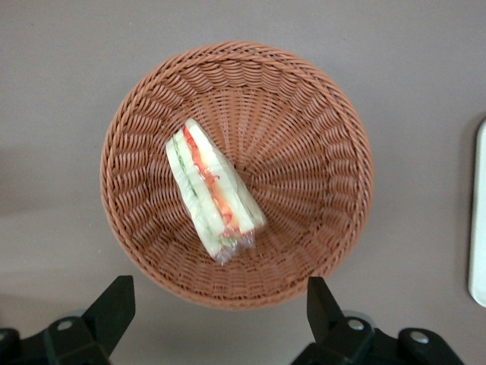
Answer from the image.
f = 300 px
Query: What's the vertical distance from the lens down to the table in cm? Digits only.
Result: 36.2
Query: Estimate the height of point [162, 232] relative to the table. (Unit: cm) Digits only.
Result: 1.6
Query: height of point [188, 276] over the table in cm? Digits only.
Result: 3.9
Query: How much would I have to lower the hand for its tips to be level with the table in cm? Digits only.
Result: 21.4
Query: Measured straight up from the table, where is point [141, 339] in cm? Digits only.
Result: 0.0
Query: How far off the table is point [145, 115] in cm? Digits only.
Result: 3.8
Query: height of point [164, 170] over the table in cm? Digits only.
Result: 1.7
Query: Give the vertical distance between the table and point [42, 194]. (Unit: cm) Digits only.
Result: 0.0
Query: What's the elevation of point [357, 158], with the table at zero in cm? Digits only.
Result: 6.0
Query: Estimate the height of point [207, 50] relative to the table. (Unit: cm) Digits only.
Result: 5.8
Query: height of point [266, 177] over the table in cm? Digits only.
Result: 1.7
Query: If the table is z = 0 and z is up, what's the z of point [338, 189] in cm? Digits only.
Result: 2.9
